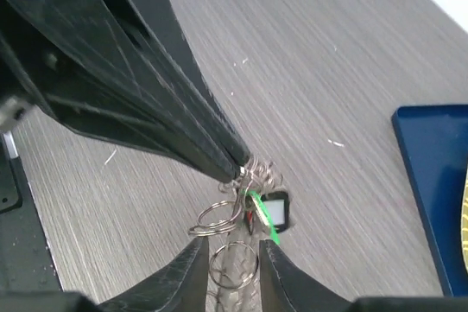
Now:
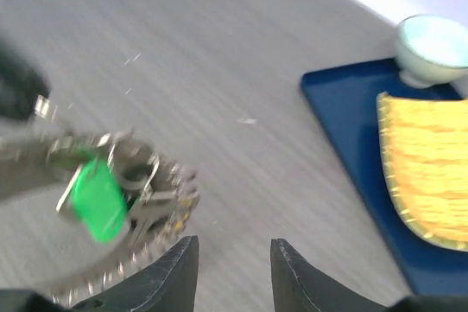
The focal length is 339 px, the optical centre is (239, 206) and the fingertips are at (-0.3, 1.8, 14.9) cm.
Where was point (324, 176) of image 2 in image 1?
[397, 212]
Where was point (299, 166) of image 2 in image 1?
[375, 197]
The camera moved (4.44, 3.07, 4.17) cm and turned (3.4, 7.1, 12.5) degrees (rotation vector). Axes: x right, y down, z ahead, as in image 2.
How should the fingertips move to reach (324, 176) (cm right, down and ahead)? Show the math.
Match in image 1: (397, 212)
Lens distortion: small
With the camera's turn undone = (397, 212) rotated by (-3.4, -7.1, -12.5) degrees = (349, 203)
Disparity in y = 203 - 176 = 27 px
Pixels from centre = 203 - 206 = -3 px
Depth = (focal length × move down - pixels from centre × move ahead) / disparity = (339 × 3.07 - (-3) × 4.17) / 27 = (1040.73 - (-12.51)) / 27 = 1053.24 / 27 = 39.0 cm
Right of the camera = (x - centre x) × depth / focal length = (324 - 239) × 39.0 / 339 = 9.8 cm
Down from the camera = (y - centre y) × depth / focal length = (176 - 206) × 39.0 / 339 = -3.5 cm
Offset = (right, down, depth) - fingertips = (9.8, -3.5, 39.0) - (-0.3, 1.8, 14.9) = (10.1, -5.3, 24.1) cm
Would closing now pinch that exact spot? no
